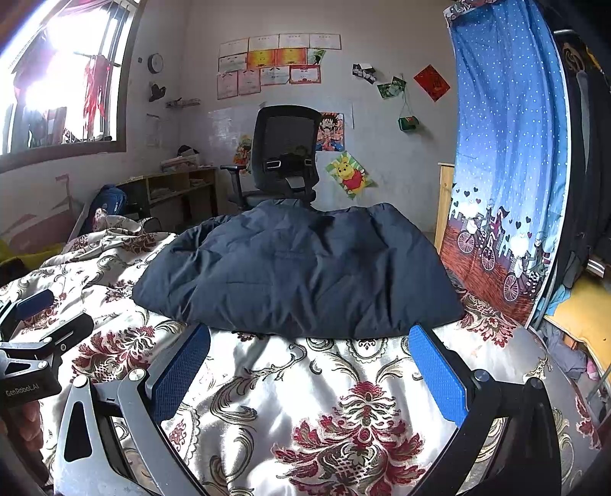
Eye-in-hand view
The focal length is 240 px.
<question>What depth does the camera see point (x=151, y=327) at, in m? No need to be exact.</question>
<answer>0.33 m</answer>
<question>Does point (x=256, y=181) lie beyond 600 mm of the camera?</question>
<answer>Yes</answer>
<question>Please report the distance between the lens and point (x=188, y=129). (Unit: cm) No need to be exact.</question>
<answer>173 cm</answer>
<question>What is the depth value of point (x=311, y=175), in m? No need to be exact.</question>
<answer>1.35 m</answer>
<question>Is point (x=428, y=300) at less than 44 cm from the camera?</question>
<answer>Yes</answer>
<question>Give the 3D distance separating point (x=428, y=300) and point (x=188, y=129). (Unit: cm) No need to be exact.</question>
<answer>229 cm</answer>
